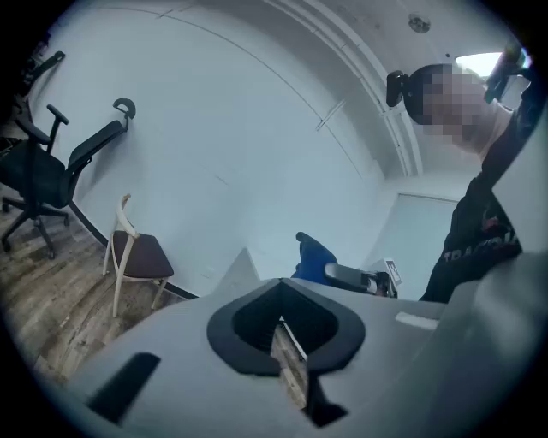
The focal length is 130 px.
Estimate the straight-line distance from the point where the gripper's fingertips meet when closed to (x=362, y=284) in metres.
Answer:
0.152

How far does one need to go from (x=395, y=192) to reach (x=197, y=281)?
3.006m

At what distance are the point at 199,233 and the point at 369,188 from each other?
212.9cm

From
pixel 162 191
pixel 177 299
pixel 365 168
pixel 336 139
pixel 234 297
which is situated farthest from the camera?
pixel 365 168

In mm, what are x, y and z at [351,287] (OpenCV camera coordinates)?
(115, 108, 169)

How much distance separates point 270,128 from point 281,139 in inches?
5.12

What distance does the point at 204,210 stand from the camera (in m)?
0.911

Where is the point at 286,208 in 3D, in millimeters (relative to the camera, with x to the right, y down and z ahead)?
(86, -90, 1168)

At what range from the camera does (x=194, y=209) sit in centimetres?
88.2

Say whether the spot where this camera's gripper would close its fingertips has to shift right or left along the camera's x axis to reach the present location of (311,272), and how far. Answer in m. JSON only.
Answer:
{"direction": "right", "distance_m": 0.044}

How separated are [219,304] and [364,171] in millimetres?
2011

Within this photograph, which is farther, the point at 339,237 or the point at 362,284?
the point at 339,237

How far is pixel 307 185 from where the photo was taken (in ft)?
3.960

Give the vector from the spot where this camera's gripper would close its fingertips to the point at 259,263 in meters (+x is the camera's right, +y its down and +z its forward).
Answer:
(-0.168, 0.377, 1.056)

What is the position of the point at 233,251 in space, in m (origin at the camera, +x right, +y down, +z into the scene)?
(-0.374, 0.283, 1.058)

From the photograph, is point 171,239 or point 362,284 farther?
point 171,239

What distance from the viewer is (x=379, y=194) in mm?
1749

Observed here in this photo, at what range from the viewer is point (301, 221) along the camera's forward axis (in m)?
1.257

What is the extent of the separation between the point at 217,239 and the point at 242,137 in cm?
84.4

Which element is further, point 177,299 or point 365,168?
point 365,168

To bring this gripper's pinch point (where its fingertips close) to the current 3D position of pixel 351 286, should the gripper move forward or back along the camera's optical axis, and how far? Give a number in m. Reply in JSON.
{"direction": "forward", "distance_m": 0.059}

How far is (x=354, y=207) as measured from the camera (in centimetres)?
153.3

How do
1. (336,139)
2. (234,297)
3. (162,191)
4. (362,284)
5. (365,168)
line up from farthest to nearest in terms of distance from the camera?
(365,168), (336,139), (162,191), (362,284), (234,297)

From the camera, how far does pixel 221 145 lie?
86.4cm

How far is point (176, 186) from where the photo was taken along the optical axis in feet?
2.629

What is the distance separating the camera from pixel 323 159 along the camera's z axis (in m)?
1.222

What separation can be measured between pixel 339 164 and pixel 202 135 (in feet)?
4.483
